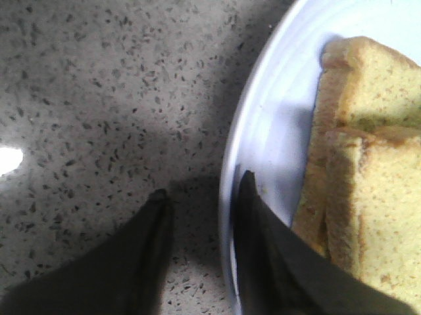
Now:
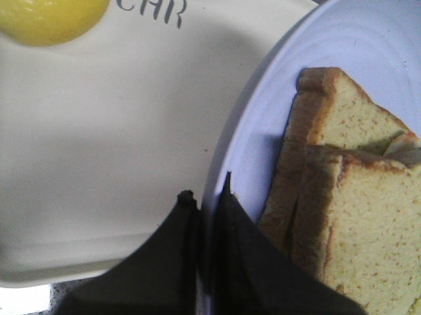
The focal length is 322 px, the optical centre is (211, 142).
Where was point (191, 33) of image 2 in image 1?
out of view
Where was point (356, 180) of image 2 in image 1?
moved
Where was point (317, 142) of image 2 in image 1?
moved
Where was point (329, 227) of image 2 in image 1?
moved
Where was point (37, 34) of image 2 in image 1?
out of view
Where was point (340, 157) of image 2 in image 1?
moved
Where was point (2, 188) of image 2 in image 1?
out of view
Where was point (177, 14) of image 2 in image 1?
out of view
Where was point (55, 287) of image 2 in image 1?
out of view
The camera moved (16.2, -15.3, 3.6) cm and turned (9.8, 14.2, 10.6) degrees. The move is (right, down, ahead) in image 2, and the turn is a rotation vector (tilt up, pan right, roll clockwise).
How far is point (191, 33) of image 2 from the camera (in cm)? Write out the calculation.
Same point in image 1: out of view, so can't triangulate
Depth by eye ≈ 27.7 cm
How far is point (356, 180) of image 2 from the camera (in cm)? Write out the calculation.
Same point in image 1: it moved, so can't triangulate
Depth by eye ≈ 13.4 cm
